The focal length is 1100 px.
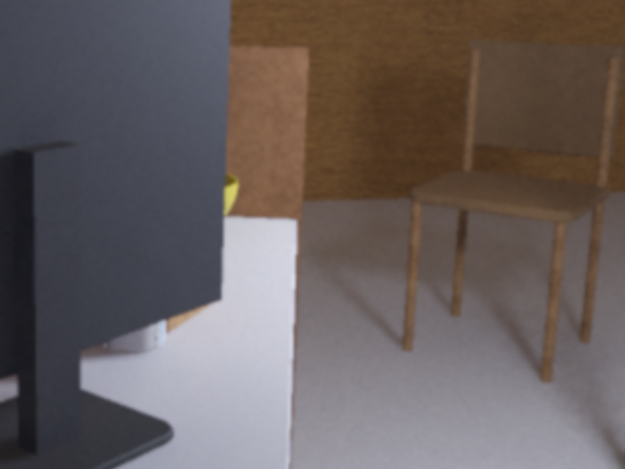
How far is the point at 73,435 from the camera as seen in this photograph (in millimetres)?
980

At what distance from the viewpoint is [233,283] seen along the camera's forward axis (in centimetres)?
151.4

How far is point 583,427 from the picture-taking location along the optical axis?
2.80 m

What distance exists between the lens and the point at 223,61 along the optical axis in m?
1.11

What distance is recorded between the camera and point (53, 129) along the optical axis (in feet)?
3.05

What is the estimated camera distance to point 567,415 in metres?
2.87

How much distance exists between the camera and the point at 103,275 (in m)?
1.02

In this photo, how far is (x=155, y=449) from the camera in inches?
39.33
